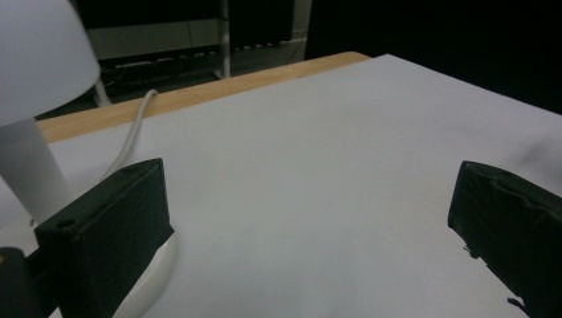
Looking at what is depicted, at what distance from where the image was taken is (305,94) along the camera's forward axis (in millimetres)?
465

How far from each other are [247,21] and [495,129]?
208.4cm

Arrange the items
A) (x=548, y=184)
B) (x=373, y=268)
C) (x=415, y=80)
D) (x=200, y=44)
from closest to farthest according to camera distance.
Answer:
(x=373, y=268) < (x=548, y=184) < (x=415, y=80) < (x=200, y=44)

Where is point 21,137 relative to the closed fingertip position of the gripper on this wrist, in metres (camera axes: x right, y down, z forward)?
(-0.129, -0.018, 0.017)

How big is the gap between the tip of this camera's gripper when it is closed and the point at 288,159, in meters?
0.217

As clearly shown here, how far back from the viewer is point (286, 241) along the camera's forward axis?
24.3cm

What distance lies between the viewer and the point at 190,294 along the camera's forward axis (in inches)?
7.87

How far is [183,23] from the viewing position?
159.5 cm

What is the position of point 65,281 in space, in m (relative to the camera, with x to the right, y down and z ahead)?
(-0.044, 0.025, 0.058)

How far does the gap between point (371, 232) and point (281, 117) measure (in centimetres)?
20.7

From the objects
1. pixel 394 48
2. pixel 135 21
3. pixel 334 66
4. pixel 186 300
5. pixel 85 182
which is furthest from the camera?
pixel 135 21

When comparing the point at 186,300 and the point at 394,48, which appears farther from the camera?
the point at 394,48

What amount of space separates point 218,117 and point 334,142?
6.24 inches

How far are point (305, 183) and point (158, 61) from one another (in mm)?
2036

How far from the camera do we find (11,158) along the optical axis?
0.133m

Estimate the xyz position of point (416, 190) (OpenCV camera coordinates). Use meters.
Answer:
(0.146, 0.033, 0.309)

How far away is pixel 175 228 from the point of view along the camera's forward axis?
243mm

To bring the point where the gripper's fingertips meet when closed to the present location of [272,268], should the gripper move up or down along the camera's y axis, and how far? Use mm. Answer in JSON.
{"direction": "down", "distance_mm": 77}

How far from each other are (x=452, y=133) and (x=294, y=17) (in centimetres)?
228.1

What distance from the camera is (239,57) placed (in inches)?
88.19

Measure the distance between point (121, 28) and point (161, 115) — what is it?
1.390 metres

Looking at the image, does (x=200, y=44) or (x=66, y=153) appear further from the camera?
(x=200, y=44)

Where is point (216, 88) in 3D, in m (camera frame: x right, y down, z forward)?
(-0.110, -0.122, 0.491)

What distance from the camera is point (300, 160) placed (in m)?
0.331

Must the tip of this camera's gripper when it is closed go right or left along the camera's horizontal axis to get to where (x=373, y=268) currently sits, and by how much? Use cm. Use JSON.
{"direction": "right", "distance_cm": 6.4}

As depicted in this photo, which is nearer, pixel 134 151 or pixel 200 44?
pixel 134 151

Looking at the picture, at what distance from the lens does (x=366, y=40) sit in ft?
3.830
